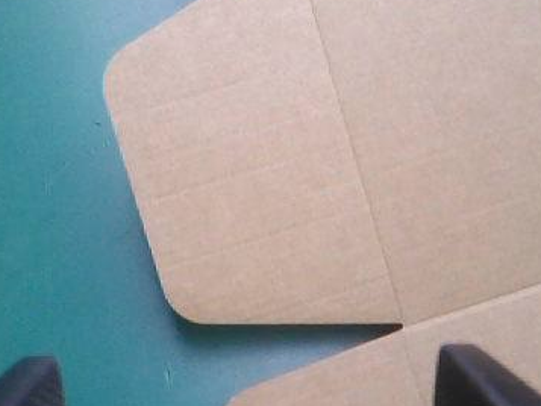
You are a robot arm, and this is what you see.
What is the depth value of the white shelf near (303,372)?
Not found
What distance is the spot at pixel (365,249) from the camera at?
13.6 inches
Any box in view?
Yes
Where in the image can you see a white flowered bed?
No white flowered bed in view
